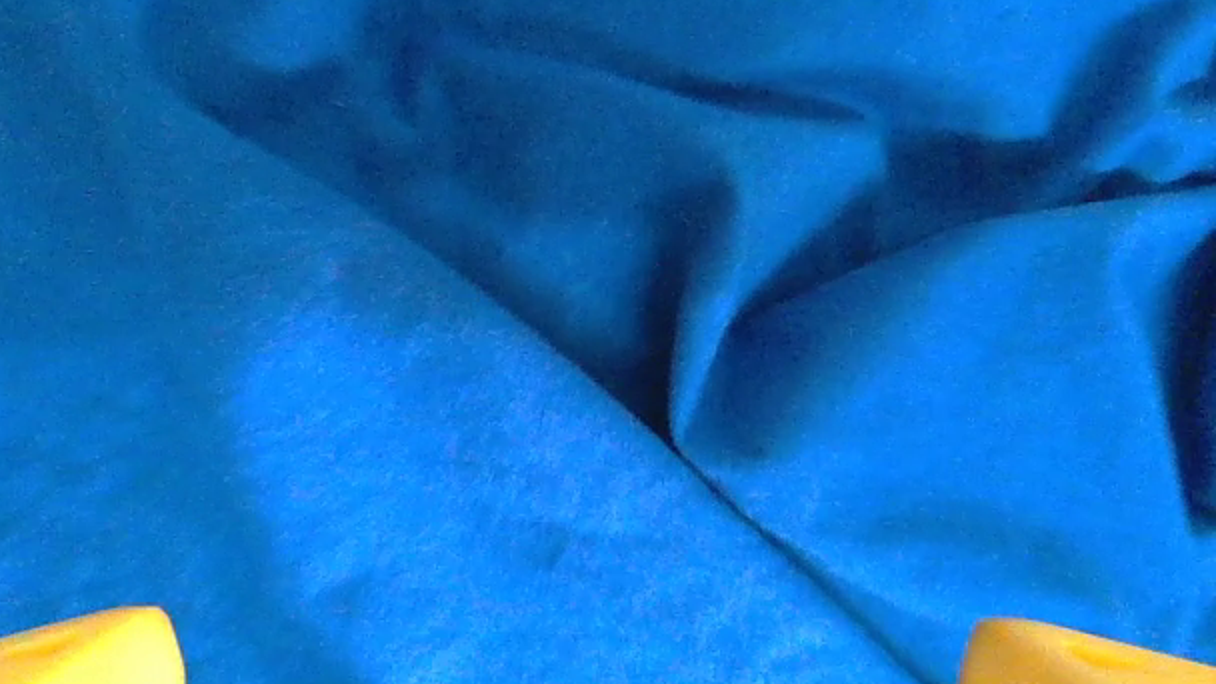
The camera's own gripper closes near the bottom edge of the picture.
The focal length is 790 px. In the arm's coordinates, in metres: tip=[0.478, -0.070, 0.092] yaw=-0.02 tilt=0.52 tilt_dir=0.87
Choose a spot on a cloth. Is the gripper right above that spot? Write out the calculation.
Cloth: at (579, 317)
Spot straight below the gripper: (457, 523)
Gap right in the picture ≈ 0.024 m
Gap up in the picture ≈ 0.040 m
Picture right, in the arm's axes = (cos(yaw), sin(yaw)) = (cos(-0.02), sin(-0.02)) = (1.000, -0.020)
Picture up, in the arm's axes = (-sin(yaw), cos(yaw)) = (0.020, 1.000)
Move = gap right · picture right + gap up · picture up = 0.024 · (1.000, -0.020) + 0.040 · (0.020, 1.000) = (0.025, 0.040) m
Target = tip + move = (0.478, -0.070) + (0.025, 0.040) = (0.503, -0.030) m
Distance to move = √(0.025² + 0.040²) = 0.047 m
Lined up (within 0.02 m)? 0.047 ≥ 0.02, so no
